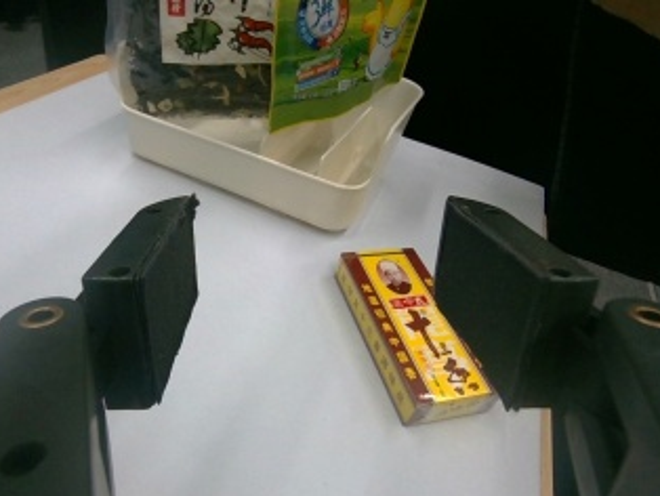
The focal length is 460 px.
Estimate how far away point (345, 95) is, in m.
0.354
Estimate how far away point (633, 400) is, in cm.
5.7
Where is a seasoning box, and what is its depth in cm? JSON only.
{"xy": [438, 385], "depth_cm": 24.9}
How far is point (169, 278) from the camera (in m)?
0.090
